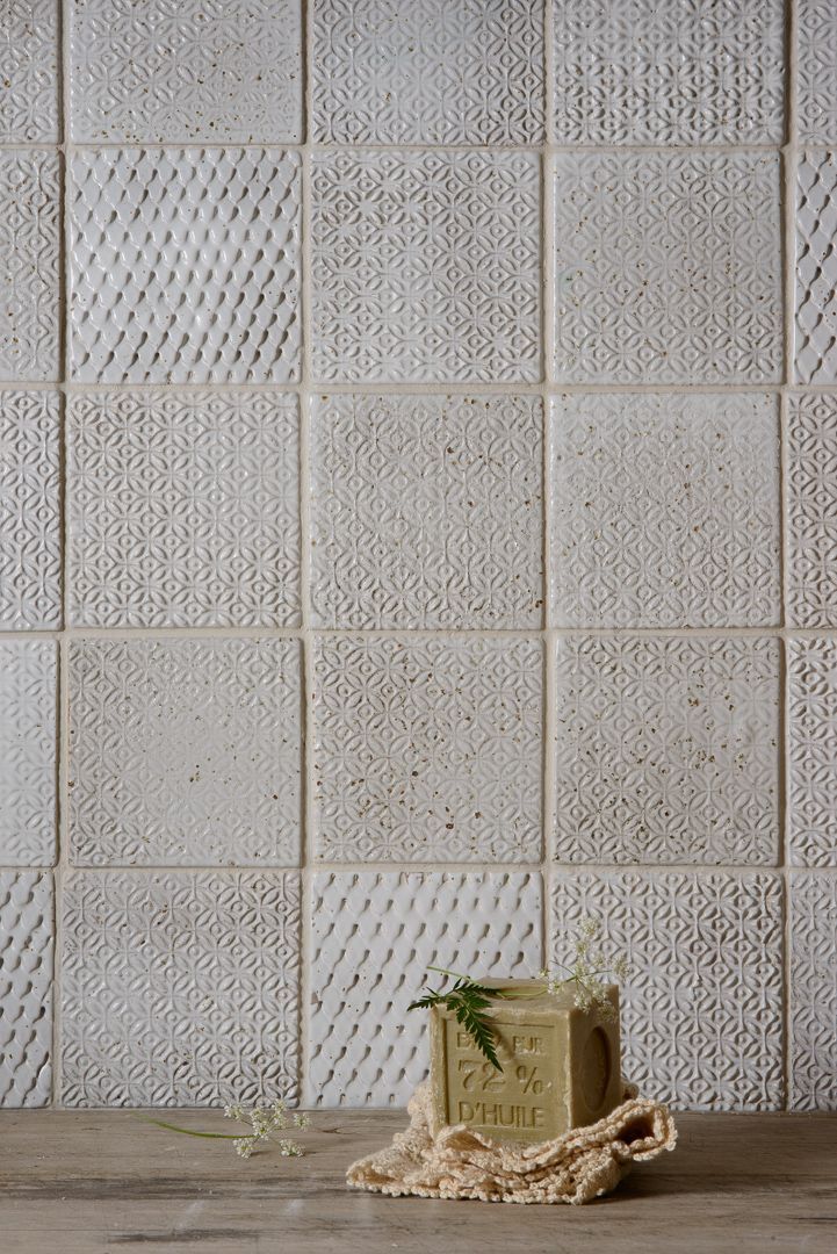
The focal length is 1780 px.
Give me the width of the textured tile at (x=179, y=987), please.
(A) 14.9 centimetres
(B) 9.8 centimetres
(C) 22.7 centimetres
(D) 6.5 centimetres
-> A
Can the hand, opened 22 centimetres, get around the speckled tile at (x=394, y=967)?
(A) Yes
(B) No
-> A
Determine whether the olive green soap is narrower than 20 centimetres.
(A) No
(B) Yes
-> B
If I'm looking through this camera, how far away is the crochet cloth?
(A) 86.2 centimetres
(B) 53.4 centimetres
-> A
